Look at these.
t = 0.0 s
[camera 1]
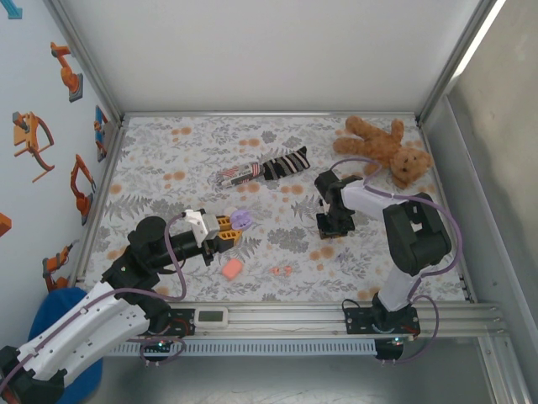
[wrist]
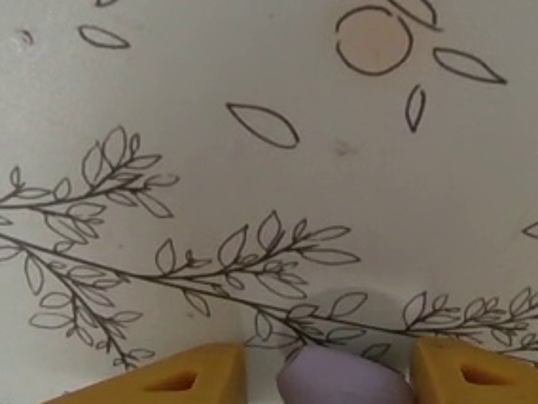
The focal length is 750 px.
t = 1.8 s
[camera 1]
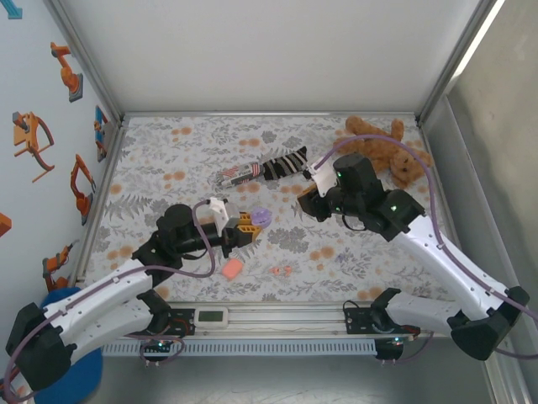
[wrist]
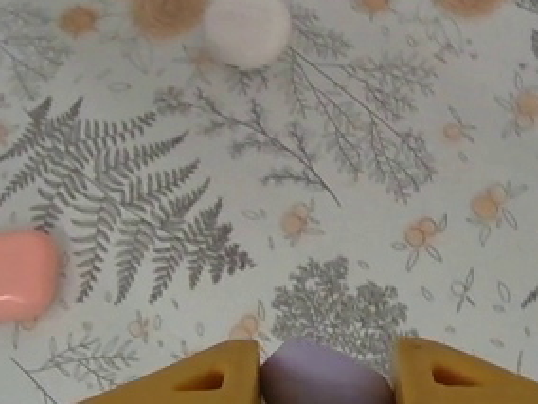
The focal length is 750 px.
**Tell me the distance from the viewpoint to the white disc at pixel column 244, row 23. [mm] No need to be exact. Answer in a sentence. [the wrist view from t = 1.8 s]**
Along the camera's viewing axis, the white disc at pixel column 244, row 23 is 398 mm out.

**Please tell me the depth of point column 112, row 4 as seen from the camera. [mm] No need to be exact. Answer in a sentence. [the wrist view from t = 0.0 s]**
Measured from the camera, point column 112, row 4 is 70 mm away.

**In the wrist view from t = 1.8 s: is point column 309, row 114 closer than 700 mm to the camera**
yes

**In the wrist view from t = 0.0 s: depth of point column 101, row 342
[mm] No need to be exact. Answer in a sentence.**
As far as I can tell, point column 101, row 342 is 97 mm from the camera.

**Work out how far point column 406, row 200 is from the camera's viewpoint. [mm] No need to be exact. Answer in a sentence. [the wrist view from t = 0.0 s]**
The camera is separated from point column 406, row 200 by 80 mm.

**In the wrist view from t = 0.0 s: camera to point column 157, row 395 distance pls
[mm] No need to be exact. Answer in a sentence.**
Looking through the camera, point column 157, row 395 is about 80 mm away.

